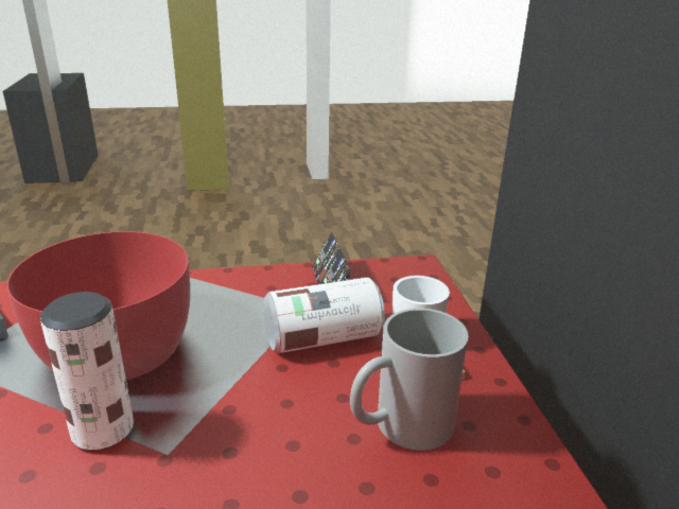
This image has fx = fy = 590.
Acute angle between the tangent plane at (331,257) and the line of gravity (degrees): 27°
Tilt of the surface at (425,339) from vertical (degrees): 0°
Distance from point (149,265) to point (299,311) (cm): 20.7 centimeters
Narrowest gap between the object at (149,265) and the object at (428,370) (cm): 20.6 centimeters
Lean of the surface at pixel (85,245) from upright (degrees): 1°
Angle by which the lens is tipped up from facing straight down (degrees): 62°
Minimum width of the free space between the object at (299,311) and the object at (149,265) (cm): 7.9 centimeters
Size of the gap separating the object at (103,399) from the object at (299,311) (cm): 15.1 centimeters
